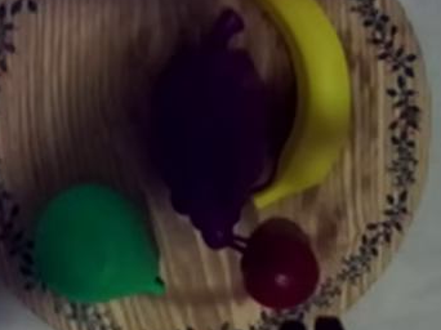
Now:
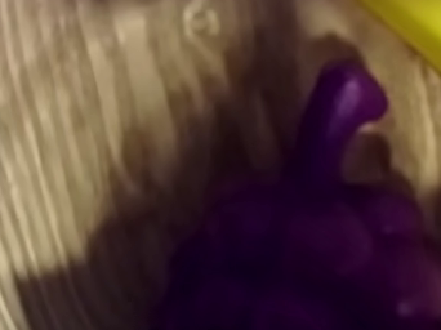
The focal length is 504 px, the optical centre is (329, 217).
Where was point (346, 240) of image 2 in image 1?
[223, 63]
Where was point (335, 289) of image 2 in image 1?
[217, 77]
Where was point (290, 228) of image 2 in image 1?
[205, 58]
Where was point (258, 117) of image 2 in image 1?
[196, 33]
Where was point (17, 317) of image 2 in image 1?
[64, 106]
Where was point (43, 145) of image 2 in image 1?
[103, 27]
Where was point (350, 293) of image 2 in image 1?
[222, 79]
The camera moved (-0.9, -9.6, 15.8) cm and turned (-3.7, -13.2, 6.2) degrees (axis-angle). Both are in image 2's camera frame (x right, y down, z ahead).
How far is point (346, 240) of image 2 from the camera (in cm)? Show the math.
Same point in image 1: (223, 63)
Lens distortion: too large to triangulate
Estimated depth ≈ 8.8 cm
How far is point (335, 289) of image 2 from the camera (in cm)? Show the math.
Same point in image 1: (217, 77)
Lens distortion: too large to triangulate
Estimated depth ≈ 8.7 cm
